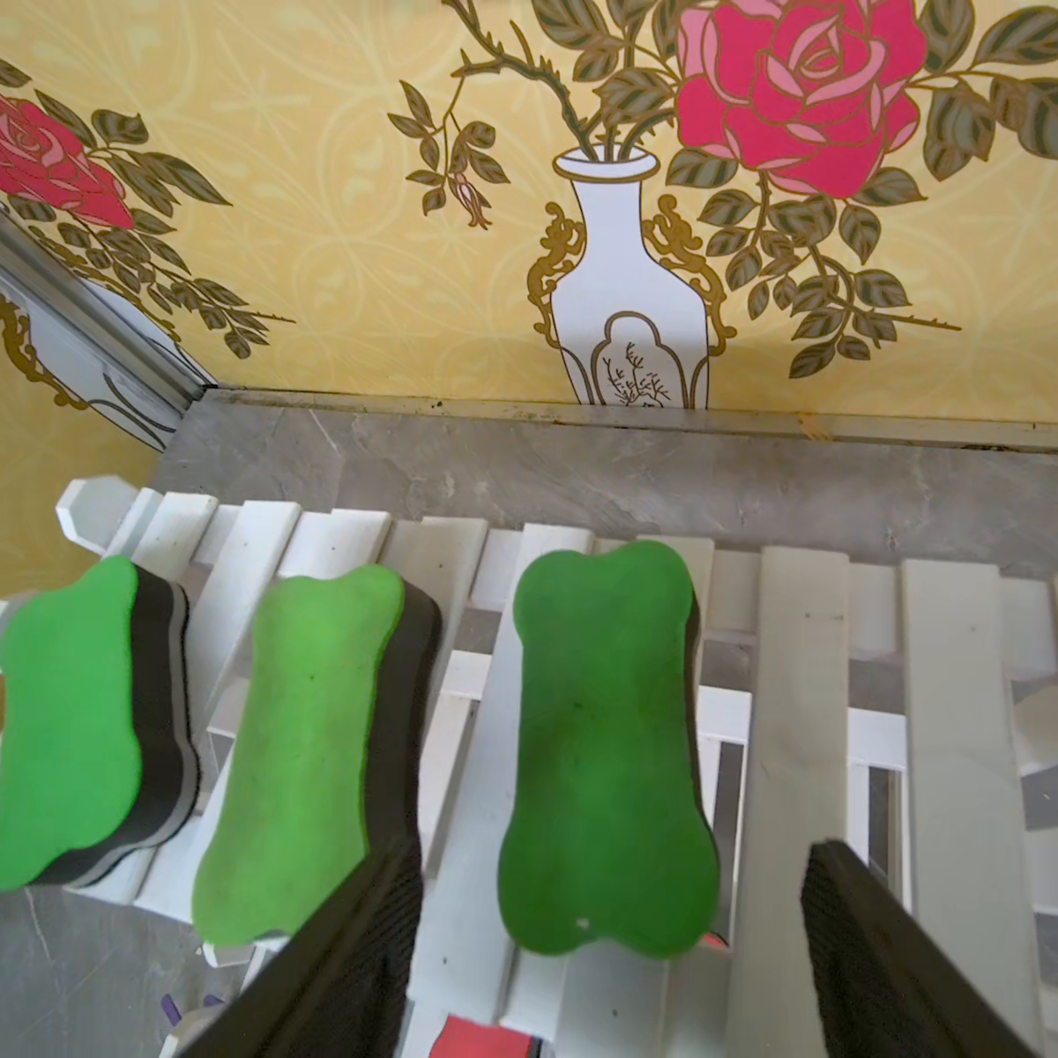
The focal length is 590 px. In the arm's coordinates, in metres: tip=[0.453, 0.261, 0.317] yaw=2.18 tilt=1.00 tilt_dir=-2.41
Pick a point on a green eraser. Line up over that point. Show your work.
Green eraser: at (608, 853)
Spot straight below the gripper: (612, 875)
Gap right in the picture ≈ 0.000 m
Gap up in the picture ≈ 0.003 m
Picture right, in the arm's axes = (cos(yaw), sin(yaw)) = (cos(2.18), sin(2.18)) = (-0.572, 0.820)
Picture up, in the arm's axes = (-sin(yaw), cos(yaw)) = (-0.820, -0.572)
Move = gap right · picture right + gap up · picture up = 0.000 · (-0.572, 0.820) + 0.003 · (-0.820, -0.572) = (-0.002, -0.002) m
Target = tip + move = (0.453, 0.261) + (-0.002, -0.002) = (0.451, 0.259) m
Distance to move = √((-0.002)² + (-0.002)²) = 0.003 m
Lined up before moving (within 0.02 m)? 0.003 < 0.02, so yes
